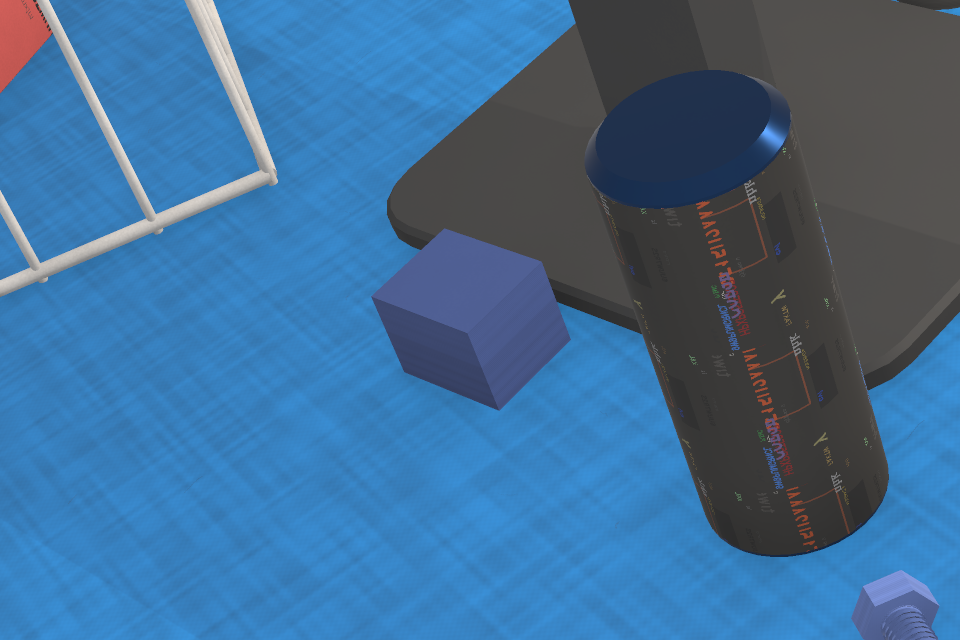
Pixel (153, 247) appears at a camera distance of 33.9 in.
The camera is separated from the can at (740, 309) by 23.1 in.
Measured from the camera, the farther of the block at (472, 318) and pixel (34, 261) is pixel (34, 261).
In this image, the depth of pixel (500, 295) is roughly 28.4 in.
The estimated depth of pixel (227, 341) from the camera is 31.6 in.
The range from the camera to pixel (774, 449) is 24.2 in.
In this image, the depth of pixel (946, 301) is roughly 27.3 in.
